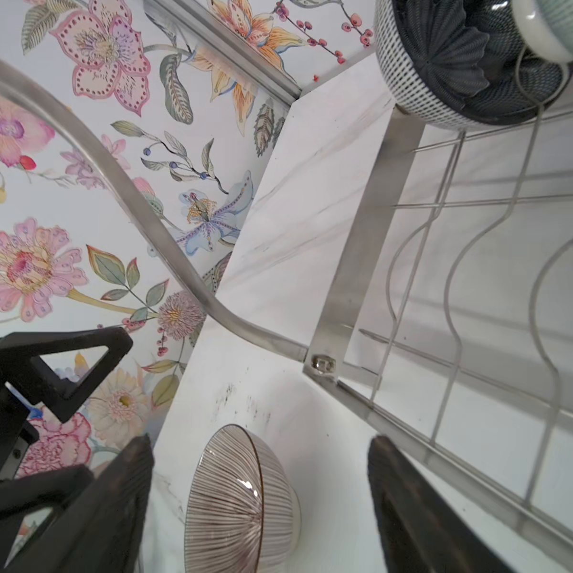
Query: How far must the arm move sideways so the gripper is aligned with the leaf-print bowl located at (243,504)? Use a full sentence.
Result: To line the gripper up with the leaf-print bowl located at (243,504), it needs to move 0.8 centimetres to the left.
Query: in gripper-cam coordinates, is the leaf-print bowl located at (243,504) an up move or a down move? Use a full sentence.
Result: In my own camera frame, to point at the leaf-print bowl located at (243,504) I have to go down.
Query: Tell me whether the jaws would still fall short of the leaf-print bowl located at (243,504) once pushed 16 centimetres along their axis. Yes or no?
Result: no
